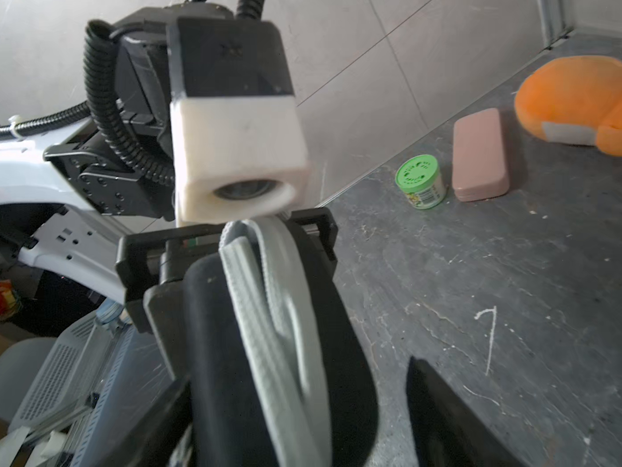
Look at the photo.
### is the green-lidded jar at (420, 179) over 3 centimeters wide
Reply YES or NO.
YES.

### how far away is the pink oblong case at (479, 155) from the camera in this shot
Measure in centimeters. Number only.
43.7

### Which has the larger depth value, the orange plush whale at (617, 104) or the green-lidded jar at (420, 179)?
green-lidded jar

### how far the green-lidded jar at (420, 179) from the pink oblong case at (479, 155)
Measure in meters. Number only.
0.091

